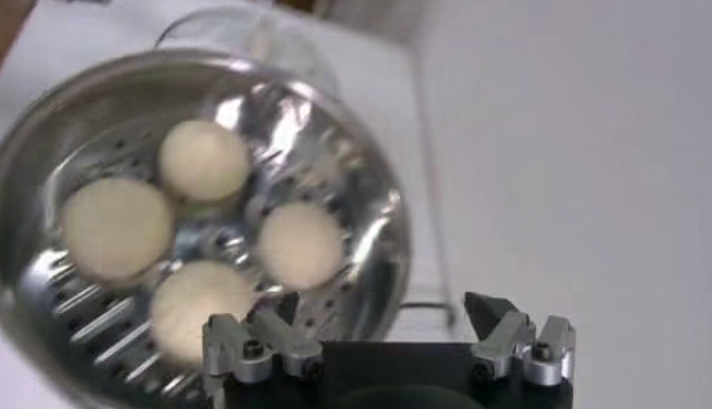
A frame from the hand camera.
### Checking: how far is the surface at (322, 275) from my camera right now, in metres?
Its depth is about 0.358m.

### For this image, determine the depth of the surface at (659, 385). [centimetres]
The camera is 33.8cm from the surface at (659, 385).

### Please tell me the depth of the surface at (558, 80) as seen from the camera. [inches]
It's roughly 20.2in from the lens.

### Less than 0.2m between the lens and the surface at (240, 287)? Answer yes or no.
No

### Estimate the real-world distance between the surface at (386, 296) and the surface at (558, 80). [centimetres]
I'd say 34.9cm.

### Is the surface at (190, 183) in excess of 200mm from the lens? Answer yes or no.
Yes

